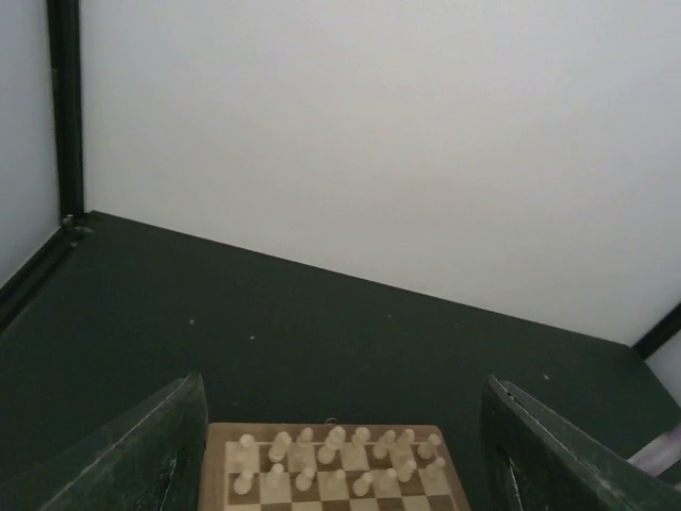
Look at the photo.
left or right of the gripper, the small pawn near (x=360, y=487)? Right
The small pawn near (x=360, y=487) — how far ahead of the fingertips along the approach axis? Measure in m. 0.213 metres
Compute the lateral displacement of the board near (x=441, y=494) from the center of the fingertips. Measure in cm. 10.8 centimetres to the right
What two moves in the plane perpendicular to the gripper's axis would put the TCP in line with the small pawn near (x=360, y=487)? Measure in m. 0.016 metres to the right, 0.327 metres down
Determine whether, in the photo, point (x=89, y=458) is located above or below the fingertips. Below
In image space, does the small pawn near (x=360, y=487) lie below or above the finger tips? Below
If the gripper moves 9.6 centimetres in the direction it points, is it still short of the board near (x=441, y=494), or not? Yes
